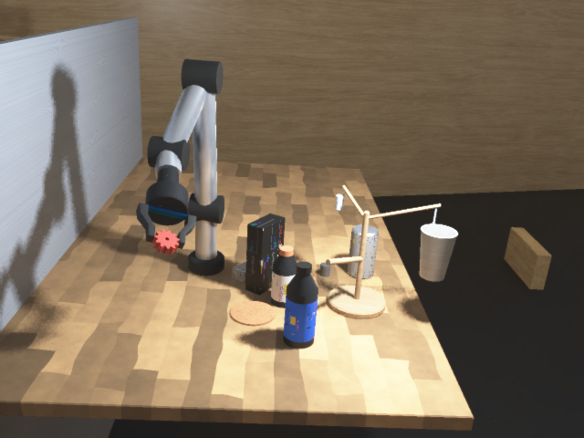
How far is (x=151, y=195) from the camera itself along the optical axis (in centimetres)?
108.2

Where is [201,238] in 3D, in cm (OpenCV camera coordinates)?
(-21.6, 4.7, 136.9)

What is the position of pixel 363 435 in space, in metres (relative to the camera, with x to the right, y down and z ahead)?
(0.255, 0.772, 2.052)

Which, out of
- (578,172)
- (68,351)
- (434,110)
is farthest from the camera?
(578,172)

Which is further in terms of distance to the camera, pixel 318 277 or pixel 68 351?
pixel 318 277

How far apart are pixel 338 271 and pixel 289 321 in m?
0.37

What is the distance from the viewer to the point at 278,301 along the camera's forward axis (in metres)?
1.26

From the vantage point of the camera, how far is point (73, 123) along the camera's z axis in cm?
147.4

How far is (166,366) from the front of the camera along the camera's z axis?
1.05 meters

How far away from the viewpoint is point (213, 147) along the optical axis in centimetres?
127.1

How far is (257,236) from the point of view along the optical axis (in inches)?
49.89

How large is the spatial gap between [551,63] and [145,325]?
430.6cm

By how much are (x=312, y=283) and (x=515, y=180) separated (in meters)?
4.17

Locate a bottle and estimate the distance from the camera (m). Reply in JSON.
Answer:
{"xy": [282, 276], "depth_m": 1.239}

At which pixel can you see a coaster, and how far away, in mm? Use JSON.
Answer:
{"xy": [253, 313], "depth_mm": 1232}

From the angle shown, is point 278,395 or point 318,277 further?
point 318,277

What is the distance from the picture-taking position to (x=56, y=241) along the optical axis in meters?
1.39

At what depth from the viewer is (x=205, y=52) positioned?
3.77 meters

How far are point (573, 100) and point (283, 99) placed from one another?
2446mm
